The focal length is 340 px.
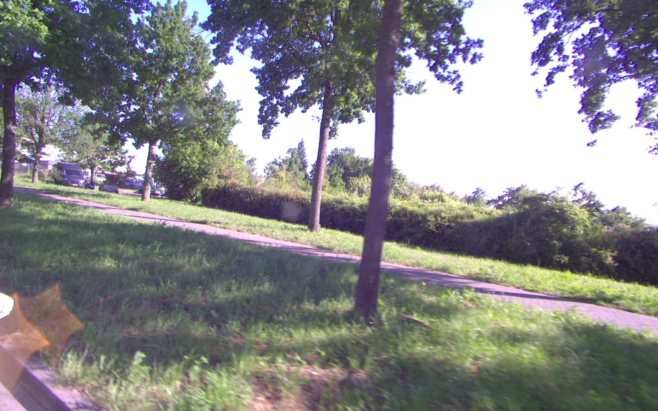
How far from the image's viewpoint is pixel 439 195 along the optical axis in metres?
29.7

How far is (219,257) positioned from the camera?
21.4 ft

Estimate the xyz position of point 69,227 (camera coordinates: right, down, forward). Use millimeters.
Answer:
(-6437, 305, 8346)

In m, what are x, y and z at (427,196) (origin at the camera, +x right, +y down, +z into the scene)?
(8.58, -1.58, 29.83)

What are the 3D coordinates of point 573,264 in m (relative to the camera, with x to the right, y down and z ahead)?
(8.68, 1.71, 12.07)

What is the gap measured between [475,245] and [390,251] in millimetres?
5287

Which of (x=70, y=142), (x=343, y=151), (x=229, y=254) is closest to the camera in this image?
(x=229, y=254)

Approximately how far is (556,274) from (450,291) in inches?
233

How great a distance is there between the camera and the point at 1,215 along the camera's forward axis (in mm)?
8601

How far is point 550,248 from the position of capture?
12.2 meters

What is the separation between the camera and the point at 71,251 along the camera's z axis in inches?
228

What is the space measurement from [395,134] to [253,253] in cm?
451

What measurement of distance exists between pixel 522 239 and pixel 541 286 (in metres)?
6.12

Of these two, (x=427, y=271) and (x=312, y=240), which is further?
(x=312, y=240)

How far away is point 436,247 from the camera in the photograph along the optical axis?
48.8ft

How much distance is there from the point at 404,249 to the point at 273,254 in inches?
246

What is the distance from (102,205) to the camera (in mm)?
16431

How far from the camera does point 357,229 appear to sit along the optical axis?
1780cm

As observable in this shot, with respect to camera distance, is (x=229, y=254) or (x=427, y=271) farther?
(x=427, y=271)

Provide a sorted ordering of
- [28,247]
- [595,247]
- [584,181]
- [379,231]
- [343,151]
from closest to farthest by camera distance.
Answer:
[379,231], [28,247], [595,247], [584,181], [343,151]

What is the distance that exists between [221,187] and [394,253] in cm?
1972

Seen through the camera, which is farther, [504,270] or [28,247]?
[504,270]

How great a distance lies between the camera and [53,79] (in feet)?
38.0
